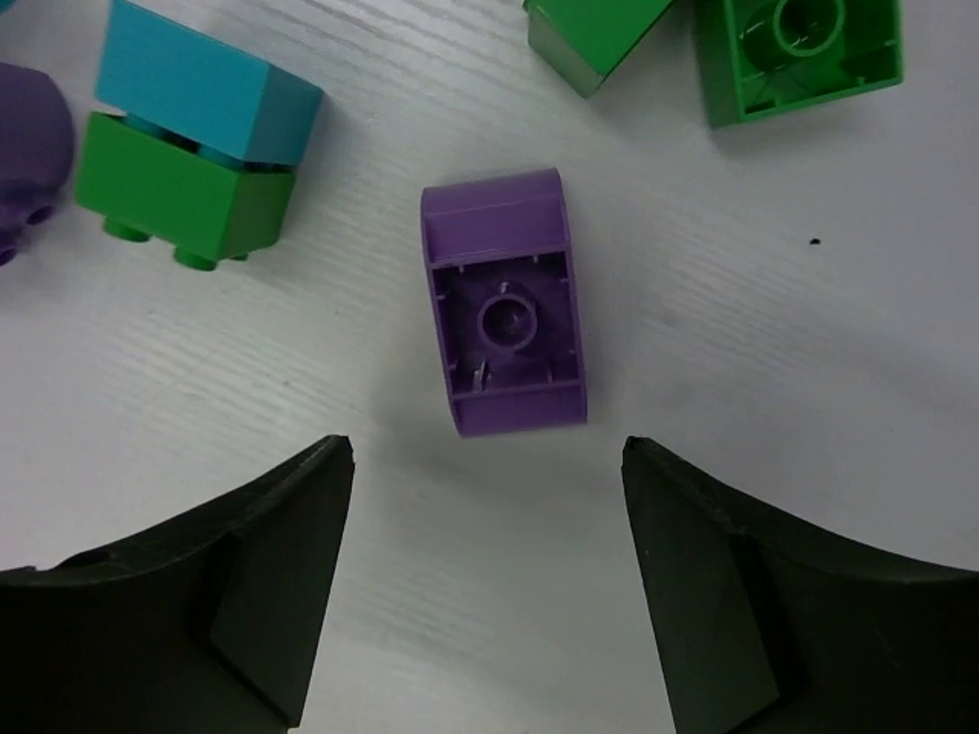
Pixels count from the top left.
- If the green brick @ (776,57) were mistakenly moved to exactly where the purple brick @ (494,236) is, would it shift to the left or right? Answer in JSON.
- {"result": "left"}
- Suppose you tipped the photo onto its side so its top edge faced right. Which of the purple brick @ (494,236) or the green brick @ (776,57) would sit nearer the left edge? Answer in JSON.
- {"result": "the purple brick"}
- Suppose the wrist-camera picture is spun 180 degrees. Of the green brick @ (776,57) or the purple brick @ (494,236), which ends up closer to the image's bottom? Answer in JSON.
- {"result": "the green brick"}
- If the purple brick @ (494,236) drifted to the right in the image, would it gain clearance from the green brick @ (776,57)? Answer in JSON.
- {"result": "no"}
